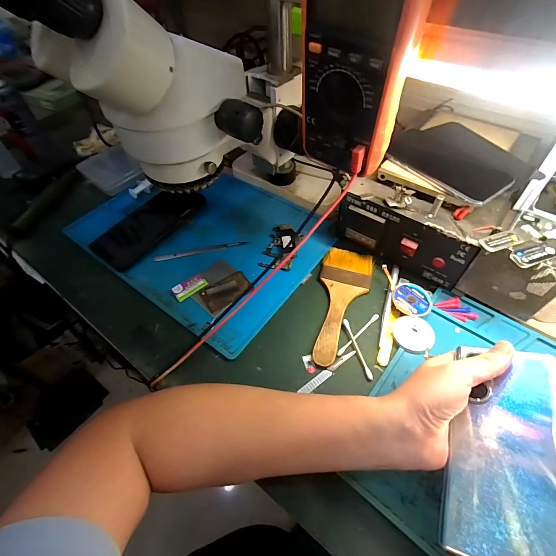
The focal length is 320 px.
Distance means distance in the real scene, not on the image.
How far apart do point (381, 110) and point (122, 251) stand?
426 millimetres

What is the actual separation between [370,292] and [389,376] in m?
0.104

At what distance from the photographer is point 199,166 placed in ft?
1.050

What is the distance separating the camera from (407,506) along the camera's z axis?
0.848 feet

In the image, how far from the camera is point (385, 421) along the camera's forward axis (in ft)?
0.789

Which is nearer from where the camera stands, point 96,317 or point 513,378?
point 513,378

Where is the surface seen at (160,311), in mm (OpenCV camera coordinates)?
(-141, 40, 379)

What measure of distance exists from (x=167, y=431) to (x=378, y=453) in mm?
164

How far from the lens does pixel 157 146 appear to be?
0.284 m

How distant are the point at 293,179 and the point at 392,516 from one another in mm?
437

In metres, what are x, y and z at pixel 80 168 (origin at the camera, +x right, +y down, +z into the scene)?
(-0.327, -0.181, 0.524)

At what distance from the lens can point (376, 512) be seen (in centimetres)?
25.7

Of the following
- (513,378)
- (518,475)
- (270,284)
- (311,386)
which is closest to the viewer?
(518,475)

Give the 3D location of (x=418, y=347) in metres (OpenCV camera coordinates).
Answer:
(0.150, 0.075, 0.338)

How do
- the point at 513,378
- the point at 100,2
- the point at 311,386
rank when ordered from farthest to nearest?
the point at 311,386 → the point at 513,378 → the point at 100,2

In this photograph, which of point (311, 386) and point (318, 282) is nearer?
point (311, 386)

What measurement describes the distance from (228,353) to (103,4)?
301 mm

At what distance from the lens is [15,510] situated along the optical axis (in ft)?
0.651

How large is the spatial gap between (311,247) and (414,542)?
0.320 metres

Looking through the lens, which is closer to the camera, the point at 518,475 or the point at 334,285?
the point at 518,475

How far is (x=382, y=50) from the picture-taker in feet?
0.737

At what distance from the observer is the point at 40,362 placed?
930 mm

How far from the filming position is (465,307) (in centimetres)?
36.6
